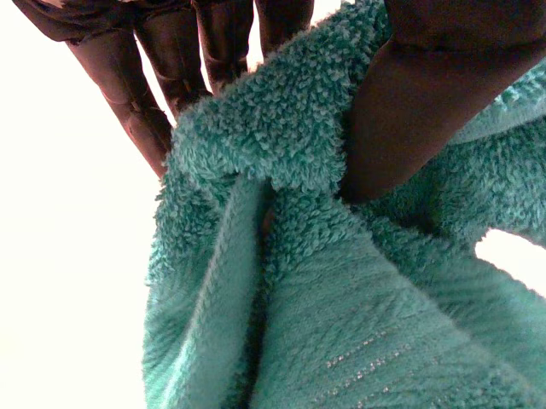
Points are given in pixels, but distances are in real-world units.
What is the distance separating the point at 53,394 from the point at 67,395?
1.8 cm

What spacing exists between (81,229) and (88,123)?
148 mm

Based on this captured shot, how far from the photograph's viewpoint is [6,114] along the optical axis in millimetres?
439

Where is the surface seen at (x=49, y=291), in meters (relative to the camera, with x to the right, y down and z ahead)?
(-0.307, 0.116, 0.453)

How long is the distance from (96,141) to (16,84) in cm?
12.0

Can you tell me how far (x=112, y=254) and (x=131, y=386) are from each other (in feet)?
0.626

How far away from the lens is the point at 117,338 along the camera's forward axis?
1.547 feet

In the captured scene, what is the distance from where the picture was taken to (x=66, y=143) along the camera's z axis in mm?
457

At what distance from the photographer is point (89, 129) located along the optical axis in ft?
1.520

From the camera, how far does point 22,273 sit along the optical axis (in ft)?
1.463

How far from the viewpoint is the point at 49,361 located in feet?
1.479

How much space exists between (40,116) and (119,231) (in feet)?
0.611

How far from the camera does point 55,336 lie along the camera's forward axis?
0.453m

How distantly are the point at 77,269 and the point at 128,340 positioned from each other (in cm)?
12.3

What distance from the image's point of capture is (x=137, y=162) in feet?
1.566

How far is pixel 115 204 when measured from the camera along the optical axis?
0.473 m

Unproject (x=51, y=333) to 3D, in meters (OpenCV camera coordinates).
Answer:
(-0.303, 0.173, 0.453)

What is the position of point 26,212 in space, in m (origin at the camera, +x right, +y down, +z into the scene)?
(-0.333, 0.007, 0.446)
